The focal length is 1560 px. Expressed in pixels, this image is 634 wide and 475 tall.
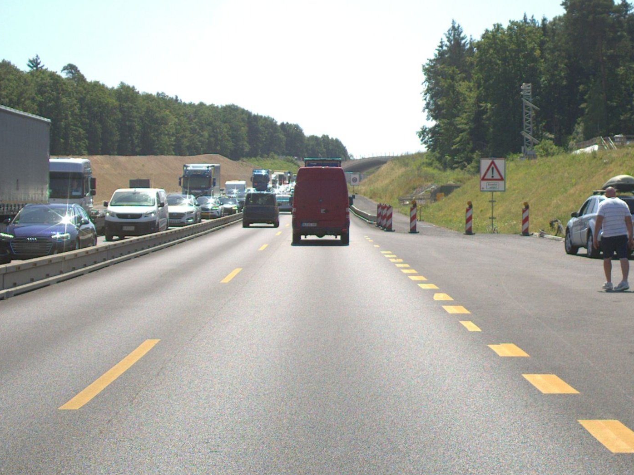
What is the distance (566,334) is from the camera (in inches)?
714

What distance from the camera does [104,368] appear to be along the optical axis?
14.2 meters

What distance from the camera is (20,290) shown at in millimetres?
23881

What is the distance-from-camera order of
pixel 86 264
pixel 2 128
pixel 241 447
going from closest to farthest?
pixel 241 447
pixel 86 264
pixel 2 128

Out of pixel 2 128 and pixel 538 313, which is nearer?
pixel 538 313

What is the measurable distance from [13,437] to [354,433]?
2220 mm

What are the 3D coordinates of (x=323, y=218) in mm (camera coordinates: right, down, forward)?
(208, -615, 51776)

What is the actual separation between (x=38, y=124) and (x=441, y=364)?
31.4 meters

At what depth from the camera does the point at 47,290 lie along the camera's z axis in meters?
26.3

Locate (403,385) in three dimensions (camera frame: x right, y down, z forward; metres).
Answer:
(0.73, 1.24, 13.15)

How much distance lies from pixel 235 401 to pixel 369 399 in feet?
3.43

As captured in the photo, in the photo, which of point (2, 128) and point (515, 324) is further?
point (2, 128)

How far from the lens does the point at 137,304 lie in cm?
2267

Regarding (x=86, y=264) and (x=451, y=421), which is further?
(x=86, y=264)

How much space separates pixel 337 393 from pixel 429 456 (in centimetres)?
304

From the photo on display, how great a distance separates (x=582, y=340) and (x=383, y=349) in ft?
8.59

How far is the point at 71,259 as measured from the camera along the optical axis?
28802 millimetres

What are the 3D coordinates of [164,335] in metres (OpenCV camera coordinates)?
(-1.74, 1.11, 17.75)

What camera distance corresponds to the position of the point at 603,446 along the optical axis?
391 inches

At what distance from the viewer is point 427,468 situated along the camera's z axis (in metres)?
8.88

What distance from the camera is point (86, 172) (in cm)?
5887

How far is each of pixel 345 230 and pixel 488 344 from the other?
34882 mm

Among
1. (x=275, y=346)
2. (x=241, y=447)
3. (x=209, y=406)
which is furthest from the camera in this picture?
(x=275, y=346)
